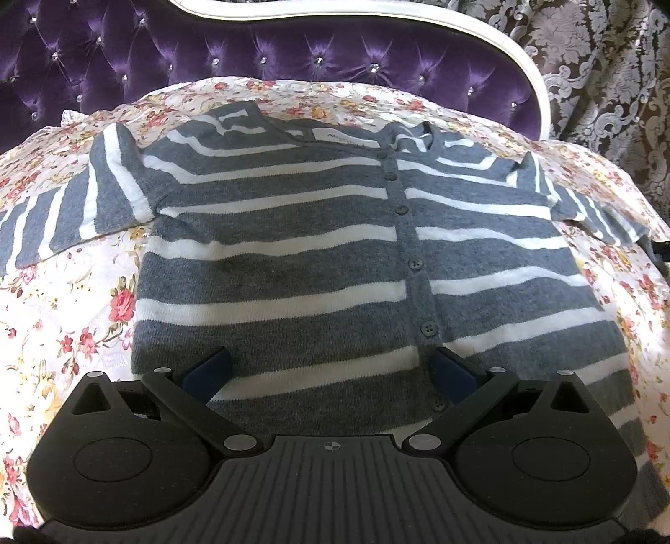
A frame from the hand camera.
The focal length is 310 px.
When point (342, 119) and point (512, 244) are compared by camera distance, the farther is point (342, 119).
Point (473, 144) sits 31.2 centimeters from the camera.
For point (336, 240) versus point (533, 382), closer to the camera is point (533, 382).
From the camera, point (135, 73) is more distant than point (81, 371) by 27.6 centimeters.
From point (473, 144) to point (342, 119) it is 15.9 centimeters.
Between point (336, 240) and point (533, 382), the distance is 12.3 centimeters.
